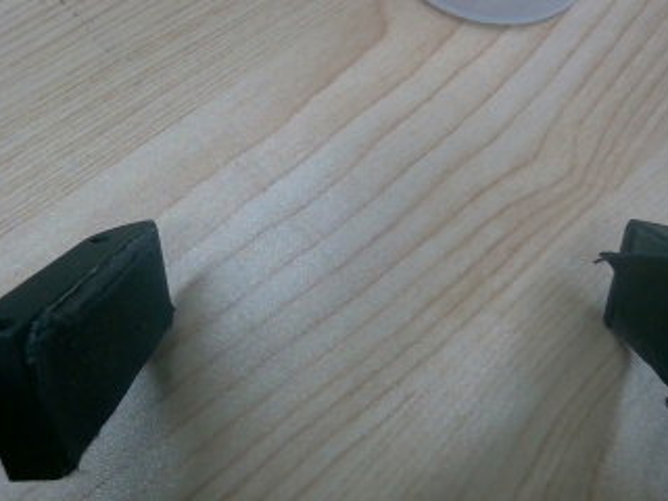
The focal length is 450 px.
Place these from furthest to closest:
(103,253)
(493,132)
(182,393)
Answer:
(493,132)
(182,393)
(103,253)

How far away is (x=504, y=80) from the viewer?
0.12m

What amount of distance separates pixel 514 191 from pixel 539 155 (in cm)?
1.3

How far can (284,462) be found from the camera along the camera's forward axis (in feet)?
0.29

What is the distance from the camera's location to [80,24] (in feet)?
0.43

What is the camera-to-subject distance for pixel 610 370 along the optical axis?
0.09 meters

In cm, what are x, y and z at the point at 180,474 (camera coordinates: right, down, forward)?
(-2.9, 4.3, 8.7)

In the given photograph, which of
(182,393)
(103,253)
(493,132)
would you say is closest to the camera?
(103,253)

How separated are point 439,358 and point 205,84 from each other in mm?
91

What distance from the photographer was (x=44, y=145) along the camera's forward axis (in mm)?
116

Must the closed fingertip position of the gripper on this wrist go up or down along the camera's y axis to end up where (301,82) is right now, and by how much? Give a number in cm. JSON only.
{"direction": "up", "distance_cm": 4.0}

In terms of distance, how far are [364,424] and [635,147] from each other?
0.312ft

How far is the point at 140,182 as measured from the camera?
11.1 cm

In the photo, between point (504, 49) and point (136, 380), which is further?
point (504, 49)

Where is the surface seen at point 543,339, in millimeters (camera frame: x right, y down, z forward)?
(45, 19, 94)

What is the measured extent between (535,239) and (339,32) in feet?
0.26

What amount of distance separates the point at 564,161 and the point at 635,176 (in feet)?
0.06

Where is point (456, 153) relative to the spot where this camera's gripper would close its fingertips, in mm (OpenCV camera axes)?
(21, -20, 4)

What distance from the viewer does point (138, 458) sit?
0.09 m

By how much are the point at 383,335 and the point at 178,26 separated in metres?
0.10

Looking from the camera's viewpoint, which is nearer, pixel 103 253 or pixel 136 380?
pixel 103 253

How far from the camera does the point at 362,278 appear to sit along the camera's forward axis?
100mm

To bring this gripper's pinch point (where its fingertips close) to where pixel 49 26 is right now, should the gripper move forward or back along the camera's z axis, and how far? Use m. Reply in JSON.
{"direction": "forward", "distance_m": 0.024}

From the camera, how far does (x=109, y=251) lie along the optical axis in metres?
0.07

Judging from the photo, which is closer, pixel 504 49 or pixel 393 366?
pixel 393 366

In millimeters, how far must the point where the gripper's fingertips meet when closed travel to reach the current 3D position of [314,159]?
23

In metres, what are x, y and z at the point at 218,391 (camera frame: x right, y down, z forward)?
(-0.023, 0.029, 0.093)
